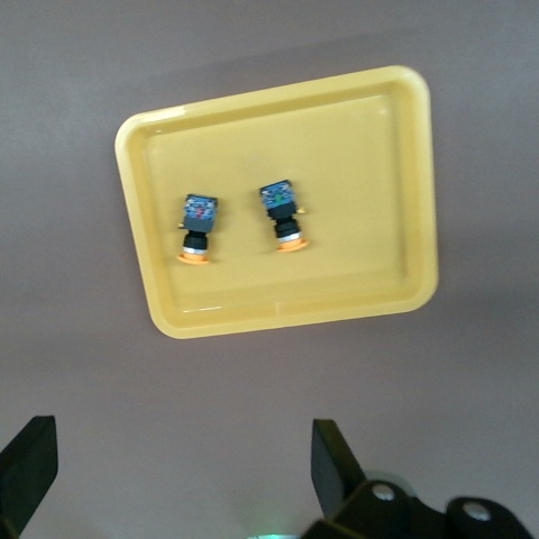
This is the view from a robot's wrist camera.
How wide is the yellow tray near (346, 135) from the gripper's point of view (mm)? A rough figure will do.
336 millimeters

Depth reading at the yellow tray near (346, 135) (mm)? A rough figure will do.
479 millimeters

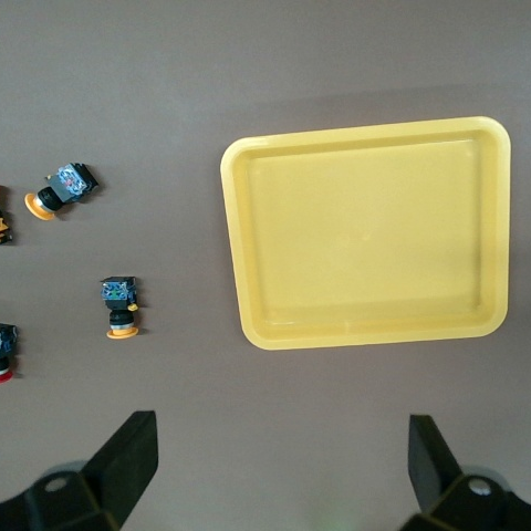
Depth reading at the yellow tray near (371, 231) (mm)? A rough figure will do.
537 millimeters

